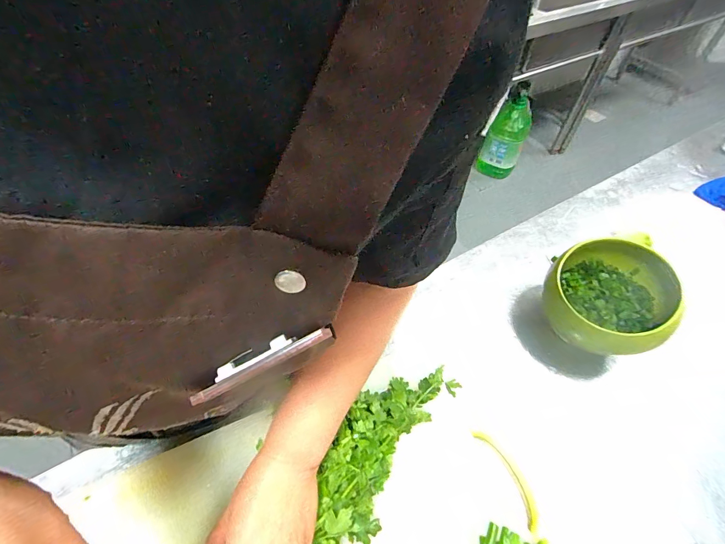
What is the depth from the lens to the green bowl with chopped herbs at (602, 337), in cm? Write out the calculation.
Opposite edges: (542, 298), (683, 298)
True size parallel to the image plane: about 18.1 cm
Size in pixels = 683 - 542 = 141 px
Focal length: about 360 px
Distance = focal length * true size / size in pixels = 360 * 18.1 / 141 = 46.2 cm
